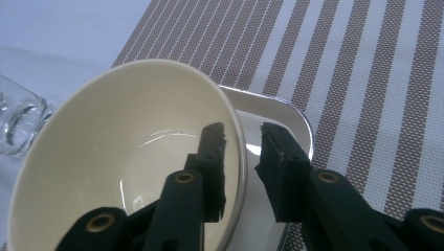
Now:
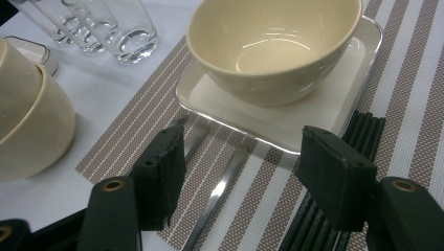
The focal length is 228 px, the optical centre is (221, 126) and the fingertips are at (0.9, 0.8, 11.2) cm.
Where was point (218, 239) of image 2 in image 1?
out of view
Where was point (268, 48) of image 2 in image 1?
[164, 143]
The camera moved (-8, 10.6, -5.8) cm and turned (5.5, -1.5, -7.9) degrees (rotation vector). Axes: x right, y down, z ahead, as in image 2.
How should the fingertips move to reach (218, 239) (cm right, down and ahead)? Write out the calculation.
Same point in image 1: out of view, so can't triangulate
Estimated depth ≈ 15.9 cm
Right of the camera = (x − centre x) × depth / focal length = (218 − 221) × 15.9 / 228 = -0.2 cm
Down from the camera = (y − centre y) × depth / focal length = (239 − 126) × 15.9 / 228 = 7.9 cm
From the fingertips = (right, down, depth) − fingertips = (-0.2, 7.9, 15.9) − (0.9, 0.8, 11.2) = (-1.1, 7.1, 4.7) cm
Between the fingers? no
